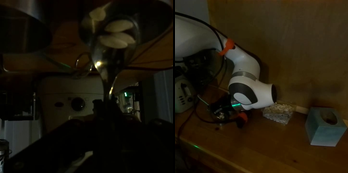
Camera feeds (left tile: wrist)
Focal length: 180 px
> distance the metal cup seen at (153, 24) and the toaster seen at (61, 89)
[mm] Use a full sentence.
Measured in 3D, the distance from the metal cup seen at (153, 24) to the toaster seen at (61, 89) is 221 mm.
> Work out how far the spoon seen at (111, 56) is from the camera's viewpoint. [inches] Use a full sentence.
The distance from the camera to the spoon seen at (111, 56) is 5 in.
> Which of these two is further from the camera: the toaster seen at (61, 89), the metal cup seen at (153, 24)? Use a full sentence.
Of the pair the toaster seen at (61, 89) and the metal cup seen at (153, 24), the one farther out is the toaster.
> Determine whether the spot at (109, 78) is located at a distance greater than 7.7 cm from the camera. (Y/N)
Y.
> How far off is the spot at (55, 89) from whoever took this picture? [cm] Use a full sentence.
The distance from the camera to the spot at (55, 89) is 32 cm.
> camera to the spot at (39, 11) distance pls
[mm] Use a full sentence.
The distance from the camera to the spot at (39, 11) is 100 mm.
